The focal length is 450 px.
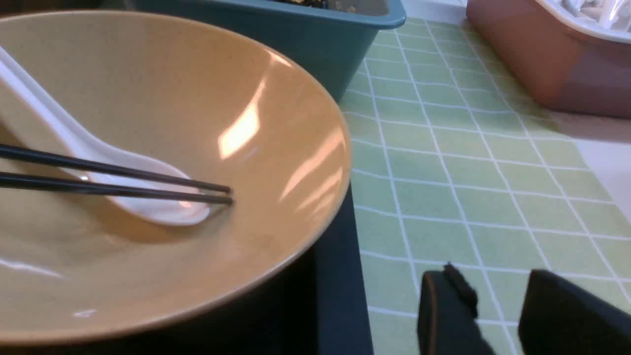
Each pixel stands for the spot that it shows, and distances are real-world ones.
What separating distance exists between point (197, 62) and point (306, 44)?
3.99 inches

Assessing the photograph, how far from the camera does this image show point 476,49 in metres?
0.526

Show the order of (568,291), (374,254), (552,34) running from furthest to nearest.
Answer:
(552,34) → (374,254) → (568,291)

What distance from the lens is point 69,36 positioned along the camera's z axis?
267mm

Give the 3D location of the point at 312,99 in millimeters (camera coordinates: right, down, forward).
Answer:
(-6, -48, 246)

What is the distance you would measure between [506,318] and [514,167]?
0.493ft

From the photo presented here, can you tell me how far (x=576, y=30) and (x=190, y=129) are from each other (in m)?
0.333

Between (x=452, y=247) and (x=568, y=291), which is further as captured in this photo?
(x=452, y=247)

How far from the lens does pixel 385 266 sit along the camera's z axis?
0.268m

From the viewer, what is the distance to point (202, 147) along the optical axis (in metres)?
0.280

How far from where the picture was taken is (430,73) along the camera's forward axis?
18.46 inches

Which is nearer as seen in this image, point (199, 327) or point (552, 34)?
point (199, 327)

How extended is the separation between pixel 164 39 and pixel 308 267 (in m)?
0.164

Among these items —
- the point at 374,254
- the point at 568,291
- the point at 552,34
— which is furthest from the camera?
the point at 552,34

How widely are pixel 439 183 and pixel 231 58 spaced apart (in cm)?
17.2

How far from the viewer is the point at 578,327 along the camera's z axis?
8.6cm

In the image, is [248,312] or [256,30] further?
[256,30]

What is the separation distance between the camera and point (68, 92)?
0.884 ft

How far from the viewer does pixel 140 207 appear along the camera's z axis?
24.8cm

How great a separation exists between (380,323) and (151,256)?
0.127m

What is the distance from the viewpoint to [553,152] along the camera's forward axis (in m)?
0.378

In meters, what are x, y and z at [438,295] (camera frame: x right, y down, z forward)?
(0.024, 0.023, 0.094)

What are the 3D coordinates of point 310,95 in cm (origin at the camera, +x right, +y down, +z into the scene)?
(-0.7, -5.0, 24.8)
